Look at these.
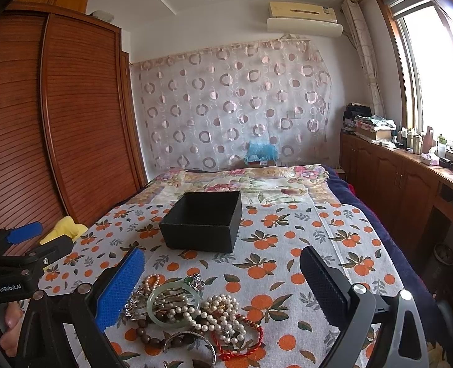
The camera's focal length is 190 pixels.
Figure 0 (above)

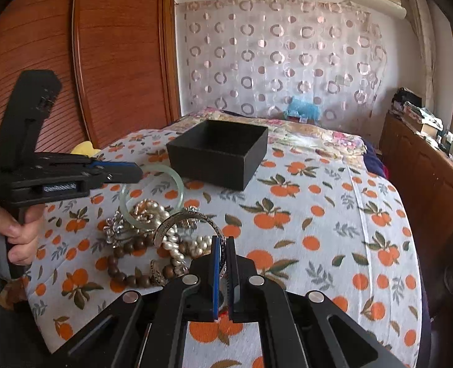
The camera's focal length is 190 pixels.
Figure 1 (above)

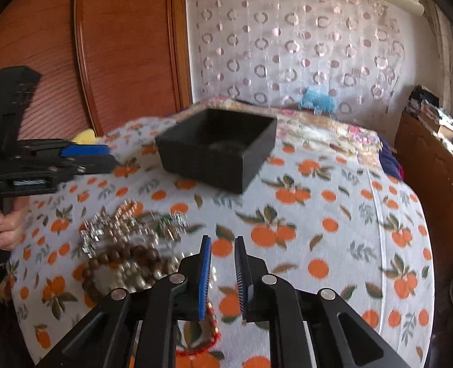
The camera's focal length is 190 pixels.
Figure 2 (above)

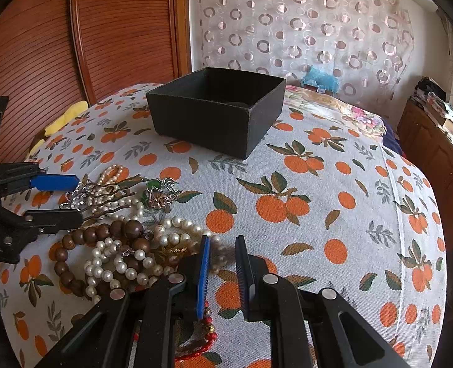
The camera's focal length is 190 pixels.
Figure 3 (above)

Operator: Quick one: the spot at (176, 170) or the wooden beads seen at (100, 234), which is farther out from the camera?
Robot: spot at (176, 170)
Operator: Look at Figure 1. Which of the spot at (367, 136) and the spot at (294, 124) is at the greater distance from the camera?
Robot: spot at (367, 136)
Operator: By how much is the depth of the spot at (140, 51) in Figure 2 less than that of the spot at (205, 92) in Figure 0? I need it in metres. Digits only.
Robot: 1.14
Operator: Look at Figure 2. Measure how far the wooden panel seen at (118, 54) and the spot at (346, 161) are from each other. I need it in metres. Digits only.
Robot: 1.14
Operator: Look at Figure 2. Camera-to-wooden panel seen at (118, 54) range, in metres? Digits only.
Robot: 0.75
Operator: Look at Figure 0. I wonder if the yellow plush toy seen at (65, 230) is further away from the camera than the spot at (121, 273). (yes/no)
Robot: yes
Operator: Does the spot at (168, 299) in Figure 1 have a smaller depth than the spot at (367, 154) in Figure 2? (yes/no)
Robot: yes
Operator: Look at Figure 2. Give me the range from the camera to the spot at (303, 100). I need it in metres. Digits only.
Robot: 1.78
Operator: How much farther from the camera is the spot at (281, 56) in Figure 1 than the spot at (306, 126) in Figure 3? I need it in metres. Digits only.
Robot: 1.39
